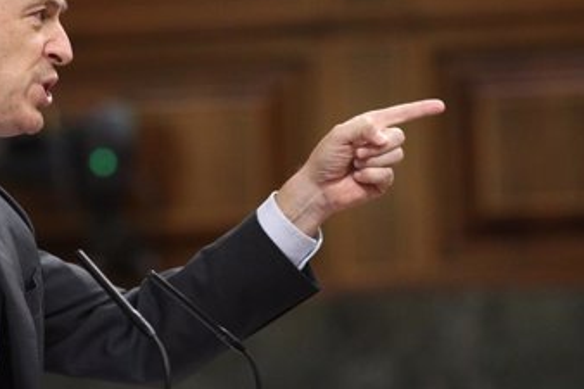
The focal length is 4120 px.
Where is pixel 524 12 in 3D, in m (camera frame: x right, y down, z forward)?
(0.65, -0.51, 11.54)

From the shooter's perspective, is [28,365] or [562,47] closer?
[28,365]

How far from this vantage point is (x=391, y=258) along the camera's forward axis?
36.9ft

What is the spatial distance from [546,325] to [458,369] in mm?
264

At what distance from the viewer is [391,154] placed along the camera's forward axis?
4.80 m

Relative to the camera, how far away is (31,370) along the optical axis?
4.80 metres

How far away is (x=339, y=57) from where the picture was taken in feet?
37.7

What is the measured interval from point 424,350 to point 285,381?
0.38 m

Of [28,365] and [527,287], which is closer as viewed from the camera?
[28,365]

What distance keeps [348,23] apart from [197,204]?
663 millimetres

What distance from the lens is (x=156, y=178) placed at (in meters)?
11.4

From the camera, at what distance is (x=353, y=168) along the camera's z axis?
16.0 feet

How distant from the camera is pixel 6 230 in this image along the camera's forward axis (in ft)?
16.5

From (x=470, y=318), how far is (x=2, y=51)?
20.7 ft

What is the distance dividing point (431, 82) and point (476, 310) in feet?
2.38

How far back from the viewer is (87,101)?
11619 mm

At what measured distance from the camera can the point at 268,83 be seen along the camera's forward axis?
1149cm

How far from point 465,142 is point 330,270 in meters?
0.52

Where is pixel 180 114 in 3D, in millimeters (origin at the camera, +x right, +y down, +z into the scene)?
(-312, -223, 11541)

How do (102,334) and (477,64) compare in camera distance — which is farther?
(477,64)

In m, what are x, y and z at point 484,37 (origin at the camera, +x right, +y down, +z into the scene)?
(0.54, -0.44, 11.50)
